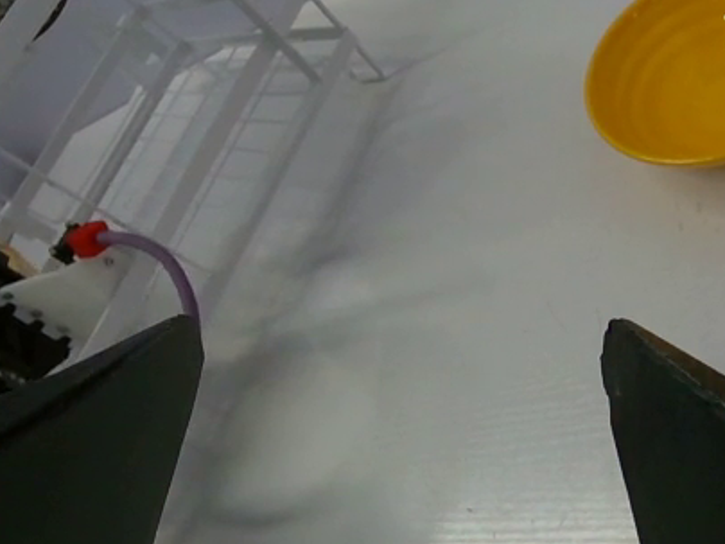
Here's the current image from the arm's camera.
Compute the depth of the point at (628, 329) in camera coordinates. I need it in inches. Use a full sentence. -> The point at (628, 329) has a depth from the camera of 5.1 inches.
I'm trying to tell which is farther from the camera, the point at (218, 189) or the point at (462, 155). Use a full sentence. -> Of the point at (218, 189) and the point at (462, 155), the more distant from the viewpoint is the point at (218, 189).
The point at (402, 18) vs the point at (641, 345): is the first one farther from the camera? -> Yes.
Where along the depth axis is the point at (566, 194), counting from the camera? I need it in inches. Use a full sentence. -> The distance between the lens and the point at (566, 194) is 15.9 inches.
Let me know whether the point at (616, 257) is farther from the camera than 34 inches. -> No.
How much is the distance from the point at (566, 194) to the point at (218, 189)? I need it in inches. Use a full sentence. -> Measured in 3D, the distance from the point at (566, 194) to the point at (218, 189) is 13.8 inches.
